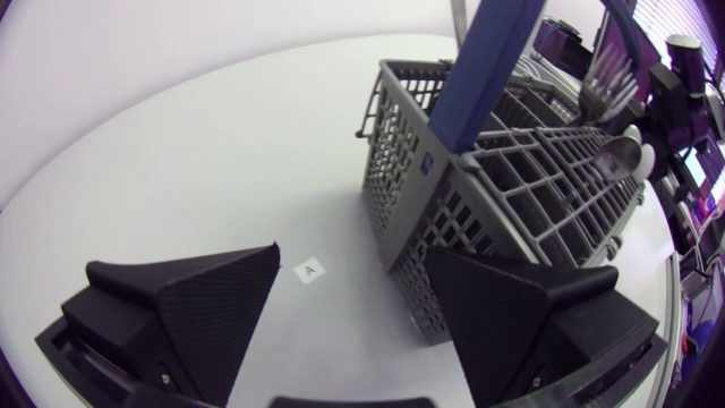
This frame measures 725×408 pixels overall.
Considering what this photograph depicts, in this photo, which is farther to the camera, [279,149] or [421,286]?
[279,149]

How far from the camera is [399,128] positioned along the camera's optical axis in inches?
5.29

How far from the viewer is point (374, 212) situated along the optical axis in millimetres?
197

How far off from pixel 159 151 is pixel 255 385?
0.254 m

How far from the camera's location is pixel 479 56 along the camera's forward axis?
0.231 feet

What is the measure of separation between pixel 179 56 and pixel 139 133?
0.156 meters

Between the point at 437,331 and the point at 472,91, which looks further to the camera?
the point at 437,331

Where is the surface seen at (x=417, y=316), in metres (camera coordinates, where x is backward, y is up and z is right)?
(-0.151, -0.087, 0.044)

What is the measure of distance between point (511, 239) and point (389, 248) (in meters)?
0.097

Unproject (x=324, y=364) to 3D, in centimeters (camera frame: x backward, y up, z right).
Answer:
(-13.1, -11.1, -1.7)

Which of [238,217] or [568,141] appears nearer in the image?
[568,141]

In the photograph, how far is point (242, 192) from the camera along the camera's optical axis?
21.0 cm

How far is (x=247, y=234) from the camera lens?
0.185 meters

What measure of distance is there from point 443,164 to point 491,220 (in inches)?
1.19

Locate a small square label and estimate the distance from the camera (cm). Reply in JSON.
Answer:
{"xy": [307, 270], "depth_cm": 17.3}

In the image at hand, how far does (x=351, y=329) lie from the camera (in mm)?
149

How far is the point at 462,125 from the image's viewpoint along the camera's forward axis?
0.277 feet

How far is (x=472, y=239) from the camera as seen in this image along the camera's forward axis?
0.088m
